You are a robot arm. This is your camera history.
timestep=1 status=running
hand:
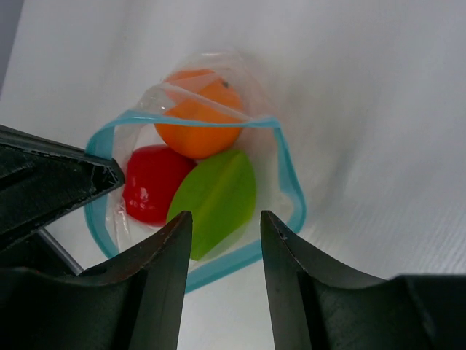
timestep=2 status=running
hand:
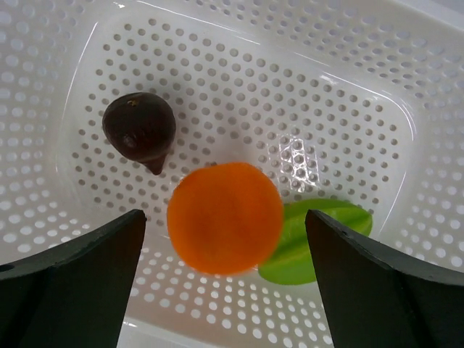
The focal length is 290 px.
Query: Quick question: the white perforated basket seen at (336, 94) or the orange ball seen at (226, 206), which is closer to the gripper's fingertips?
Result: the orange ball
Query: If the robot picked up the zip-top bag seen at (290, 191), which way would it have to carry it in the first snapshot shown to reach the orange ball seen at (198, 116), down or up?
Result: up
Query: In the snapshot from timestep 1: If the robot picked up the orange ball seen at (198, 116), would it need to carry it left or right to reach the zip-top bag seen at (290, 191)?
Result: right
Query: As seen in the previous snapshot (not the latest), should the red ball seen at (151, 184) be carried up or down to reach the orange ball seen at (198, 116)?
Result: up
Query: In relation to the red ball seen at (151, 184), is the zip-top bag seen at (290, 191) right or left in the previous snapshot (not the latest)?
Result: right
